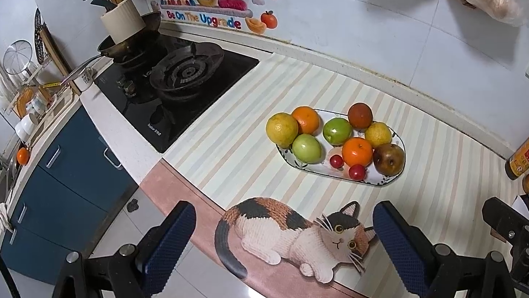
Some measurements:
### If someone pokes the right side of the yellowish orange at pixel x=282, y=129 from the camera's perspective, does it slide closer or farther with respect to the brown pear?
Farther.

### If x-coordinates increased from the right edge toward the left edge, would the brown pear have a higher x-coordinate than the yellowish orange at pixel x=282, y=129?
No.

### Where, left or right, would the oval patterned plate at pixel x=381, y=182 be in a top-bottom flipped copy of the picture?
Right.

